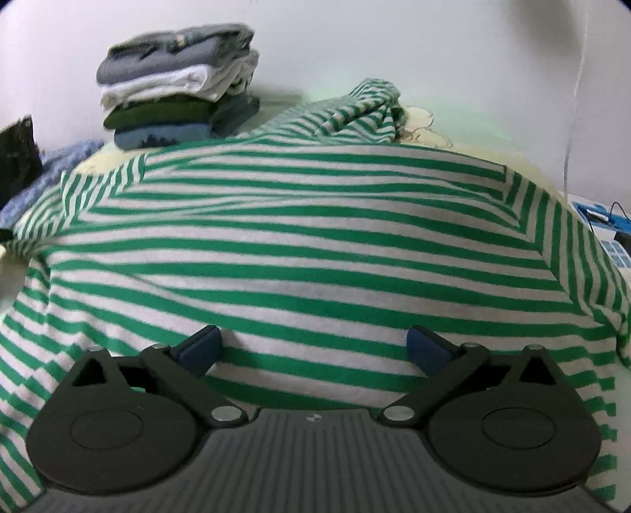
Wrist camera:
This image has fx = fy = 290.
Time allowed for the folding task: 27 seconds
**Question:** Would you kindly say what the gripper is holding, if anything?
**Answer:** Nothing appears to be held

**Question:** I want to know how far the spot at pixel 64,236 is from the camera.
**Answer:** 8.4 inches

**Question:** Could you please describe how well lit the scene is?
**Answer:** The scene is fairly evenly and brightly lit, with a pale wall behind.

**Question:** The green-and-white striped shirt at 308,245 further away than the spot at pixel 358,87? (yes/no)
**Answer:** no

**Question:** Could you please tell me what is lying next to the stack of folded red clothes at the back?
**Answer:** The folded clothes in the stack are not red; they are grey, white, dark green and blue, and a striped cloth lies in front of them.

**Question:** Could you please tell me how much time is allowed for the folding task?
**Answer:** 27 seconds

